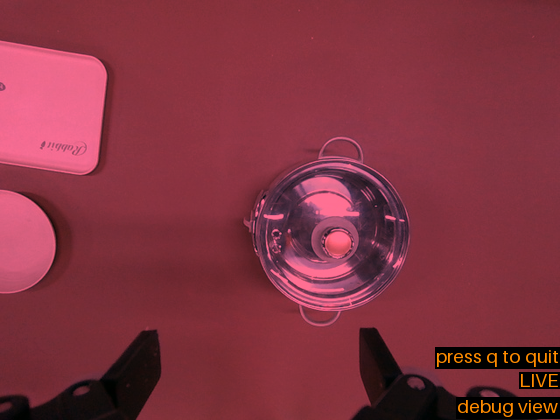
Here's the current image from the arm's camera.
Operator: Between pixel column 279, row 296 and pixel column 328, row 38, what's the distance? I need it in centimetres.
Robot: I get 50.3 centimeters.
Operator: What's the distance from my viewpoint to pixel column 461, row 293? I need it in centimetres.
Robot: 67.9 centimeters or so.
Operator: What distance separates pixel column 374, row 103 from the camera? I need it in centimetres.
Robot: About 63.8 centimeters from the camera.
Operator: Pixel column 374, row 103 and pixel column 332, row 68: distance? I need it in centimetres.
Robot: Roughly 10.4 centimeters in a straight line.
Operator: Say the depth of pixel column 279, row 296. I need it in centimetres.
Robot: I'd say 67.7 centimeters.
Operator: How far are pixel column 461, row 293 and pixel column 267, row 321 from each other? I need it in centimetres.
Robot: The distance is about 39.6 centimeters.
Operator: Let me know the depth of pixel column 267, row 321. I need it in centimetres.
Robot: Looks like 68.2 centimeters.
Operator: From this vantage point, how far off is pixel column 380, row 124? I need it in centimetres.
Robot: It's about 64.2 centimeters away.
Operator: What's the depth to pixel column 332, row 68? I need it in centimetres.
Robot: I'd say 63.1 centimeters.
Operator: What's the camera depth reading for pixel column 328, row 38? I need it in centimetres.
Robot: That's 62.5 centimeters.
